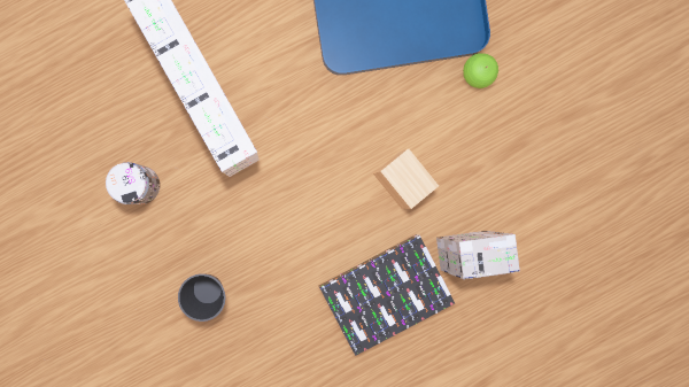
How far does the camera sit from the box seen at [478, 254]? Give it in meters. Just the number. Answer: 1.13
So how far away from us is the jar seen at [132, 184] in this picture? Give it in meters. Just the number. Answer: 1.09
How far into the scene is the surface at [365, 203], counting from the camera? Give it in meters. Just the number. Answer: 1.27
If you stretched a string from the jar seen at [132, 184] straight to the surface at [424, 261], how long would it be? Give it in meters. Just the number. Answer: 0.52
